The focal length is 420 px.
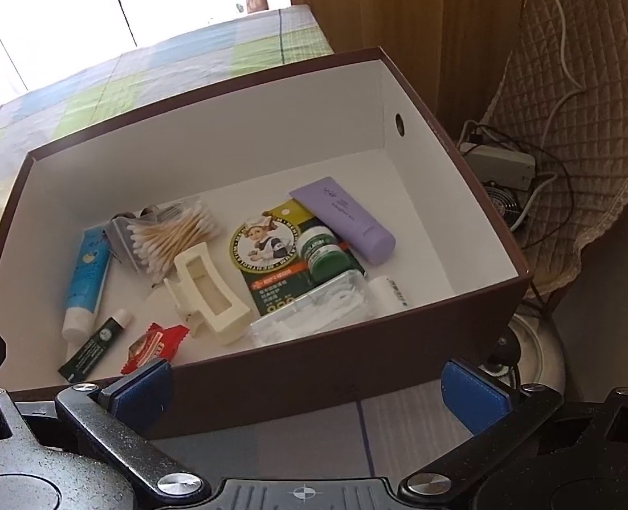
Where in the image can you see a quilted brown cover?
(613, 105)

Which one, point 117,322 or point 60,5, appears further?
point 60,5

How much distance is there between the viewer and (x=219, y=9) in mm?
2461

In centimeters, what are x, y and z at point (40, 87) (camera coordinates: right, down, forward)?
(-54.3, -33.8, 67.8)

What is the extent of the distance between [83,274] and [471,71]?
0.887 metres

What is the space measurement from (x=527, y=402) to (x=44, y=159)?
0.421 m

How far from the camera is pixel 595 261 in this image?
72.9 cm

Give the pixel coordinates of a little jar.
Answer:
[322,253]

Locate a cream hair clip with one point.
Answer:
(207,298)

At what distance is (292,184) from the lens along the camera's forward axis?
1.359ft

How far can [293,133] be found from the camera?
0.392 metres

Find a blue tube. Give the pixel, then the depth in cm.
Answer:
(85,276), 35.9 cm

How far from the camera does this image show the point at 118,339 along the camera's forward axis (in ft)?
1.105

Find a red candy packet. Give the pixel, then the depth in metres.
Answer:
(150, 344), 0.288 metres

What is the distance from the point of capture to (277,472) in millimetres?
264

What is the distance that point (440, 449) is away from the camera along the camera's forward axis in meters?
0.258

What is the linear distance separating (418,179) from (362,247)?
0.075 meters

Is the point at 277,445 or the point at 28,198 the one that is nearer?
the point at 277,445

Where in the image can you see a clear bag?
(311, 315)

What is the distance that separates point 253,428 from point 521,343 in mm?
324

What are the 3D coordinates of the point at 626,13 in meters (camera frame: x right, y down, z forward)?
(0.455, -0.351, 0.419)

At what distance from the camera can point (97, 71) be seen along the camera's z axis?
658 mm

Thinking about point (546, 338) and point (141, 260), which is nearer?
point (141, 260)
